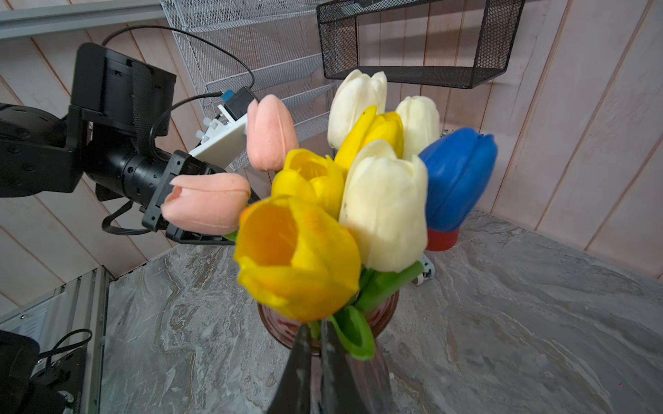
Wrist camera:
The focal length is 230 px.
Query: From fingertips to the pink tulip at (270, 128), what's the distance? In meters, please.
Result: About 0.112 m
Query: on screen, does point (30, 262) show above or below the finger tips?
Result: Above
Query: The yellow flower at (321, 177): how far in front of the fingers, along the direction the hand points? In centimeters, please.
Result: About 3.0 cm
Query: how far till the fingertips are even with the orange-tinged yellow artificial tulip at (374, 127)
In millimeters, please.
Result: About 49 mm
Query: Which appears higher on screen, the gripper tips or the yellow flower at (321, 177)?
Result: The yellow flower at (321, 177)
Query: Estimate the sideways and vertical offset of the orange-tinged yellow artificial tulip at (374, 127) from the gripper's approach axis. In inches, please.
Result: Right 1.0 in / up 2.7 in
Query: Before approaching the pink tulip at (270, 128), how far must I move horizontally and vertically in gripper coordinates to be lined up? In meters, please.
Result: Left 0.031 m / up 0.062 m
